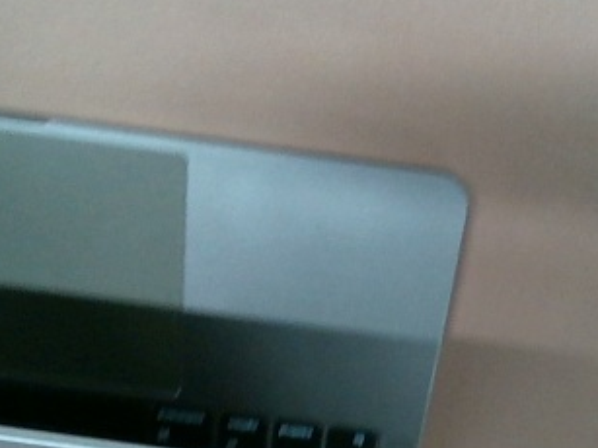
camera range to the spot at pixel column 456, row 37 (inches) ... 8.5
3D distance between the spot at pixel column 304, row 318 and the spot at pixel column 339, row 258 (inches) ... 0.9
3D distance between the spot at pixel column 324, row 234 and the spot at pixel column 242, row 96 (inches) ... 1.9
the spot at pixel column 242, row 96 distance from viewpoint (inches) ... 9.0
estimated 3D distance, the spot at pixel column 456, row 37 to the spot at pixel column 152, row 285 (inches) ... 4.7
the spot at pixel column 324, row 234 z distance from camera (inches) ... 9.0
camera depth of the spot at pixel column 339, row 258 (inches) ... 9.1
